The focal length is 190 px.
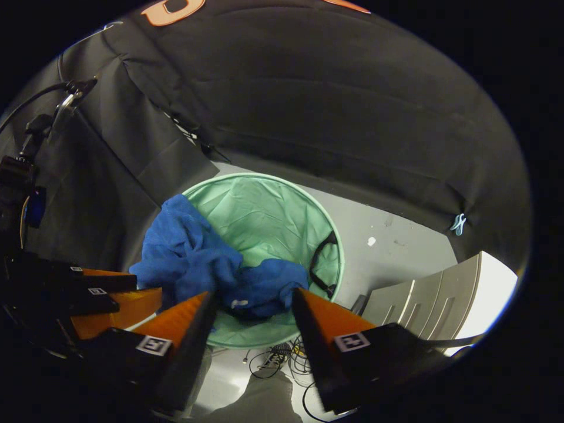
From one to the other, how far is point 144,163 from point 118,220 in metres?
0.329

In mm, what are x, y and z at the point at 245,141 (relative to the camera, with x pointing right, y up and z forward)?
(-137, 322, 707)

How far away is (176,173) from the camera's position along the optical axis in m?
0.692

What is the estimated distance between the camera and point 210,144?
75.7 cm

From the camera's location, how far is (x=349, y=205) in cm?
84.8

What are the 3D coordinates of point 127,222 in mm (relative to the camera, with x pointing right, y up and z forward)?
(-695, -53, 647)

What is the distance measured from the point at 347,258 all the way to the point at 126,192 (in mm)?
989

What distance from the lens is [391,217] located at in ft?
2.729

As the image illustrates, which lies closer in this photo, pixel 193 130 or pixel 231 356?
pixel 231 356

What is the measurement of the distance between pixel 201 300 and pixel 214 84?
0.675 meters

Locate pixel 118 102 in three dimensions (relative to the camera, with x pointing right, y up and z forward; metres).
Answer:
(-0.575, 0.483, 0.384)

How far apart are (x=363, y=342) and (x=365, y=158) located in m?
0.691

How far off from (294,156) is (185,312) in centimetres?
71.5

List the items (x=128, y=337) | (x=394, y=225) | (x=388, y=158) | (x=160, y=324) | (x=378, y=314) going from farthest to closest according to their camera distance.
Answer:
(x=394, y=225)
(x=388, y=158)
(x=378, y=314)
(x=160, y=324)
(x=128, y=337)

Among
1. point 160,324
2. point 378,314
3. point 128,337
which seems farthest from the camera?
point 378,314

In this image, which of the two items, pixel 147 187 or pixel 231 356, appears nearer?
pixel 231 356

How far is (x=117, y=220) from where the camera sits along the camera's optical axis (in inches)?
23.95

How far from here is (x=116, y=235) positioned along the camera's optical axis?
618 millimetres

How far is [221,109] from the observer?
1.875ft

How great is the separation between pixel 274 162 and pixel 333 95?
16.40 inches

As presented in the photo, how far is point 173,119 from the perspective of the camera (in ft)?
2.052

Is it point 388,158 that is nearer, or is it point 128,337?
point 128,337

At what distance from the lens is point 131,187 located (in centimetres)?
60.8
